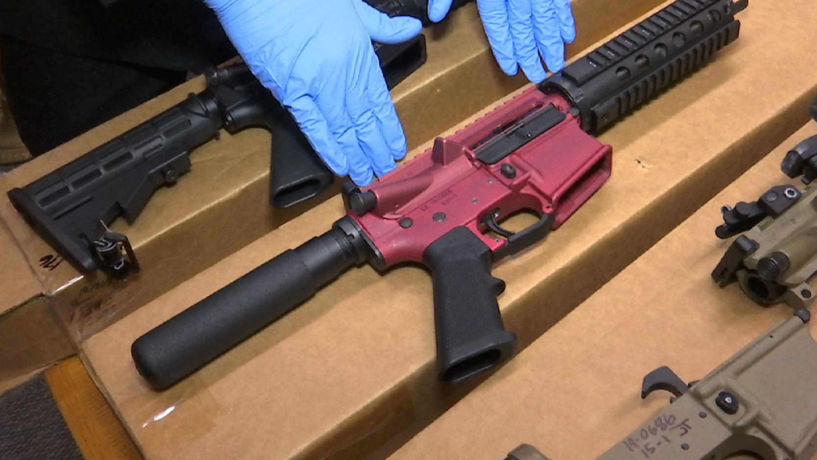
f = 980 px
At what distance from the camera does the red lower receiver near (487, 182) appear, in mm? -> approx. 768mm
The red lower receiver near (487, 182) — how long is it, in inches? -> approx. 8in
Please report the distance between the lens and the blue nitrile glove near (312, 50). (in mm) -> approx. 806mm
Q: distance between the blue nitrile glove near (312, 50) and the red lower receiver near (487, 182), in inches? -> approx. 7in
